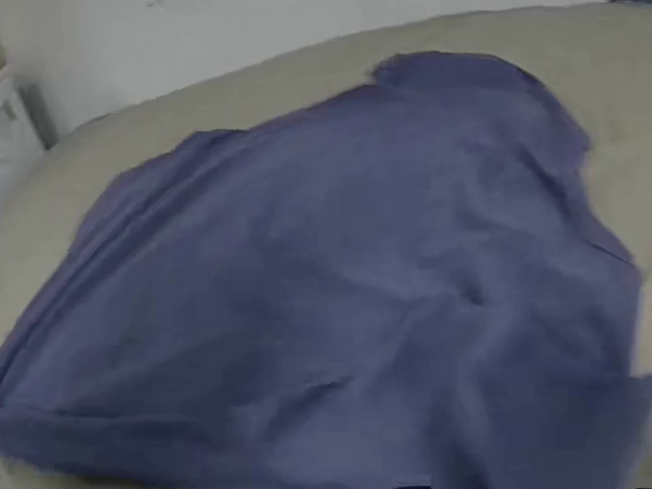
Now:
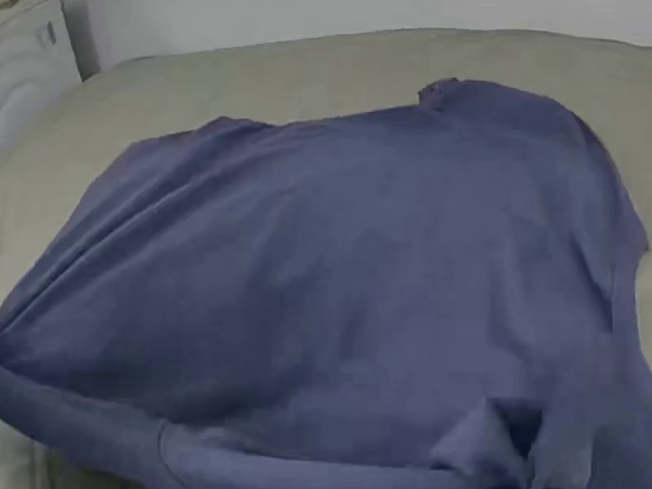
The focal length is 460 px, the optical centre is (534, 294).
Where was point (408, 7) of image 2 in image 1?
[346, 14]
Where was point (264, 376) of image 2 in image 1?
[272, 302]
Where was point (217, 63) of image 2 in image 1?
[176, 100]
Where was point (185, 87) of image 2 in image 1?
[151, 125]
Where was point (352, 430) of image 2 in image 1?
[355, 319]
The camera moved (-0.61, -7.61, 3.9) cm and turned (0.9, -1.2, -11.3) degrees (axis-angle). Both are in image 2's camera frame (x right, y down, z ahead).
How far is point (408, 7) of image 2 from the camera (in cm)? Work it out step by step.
In image 1: (346, 14)
Lens distortion: too large to triangulate
Depth ~ 91.5 cm
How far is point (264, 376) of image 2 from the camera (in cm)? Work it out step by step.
In image 1: (272, 302)
Lens distortion: too large to triangulate
Depth ~ 25.4 cm
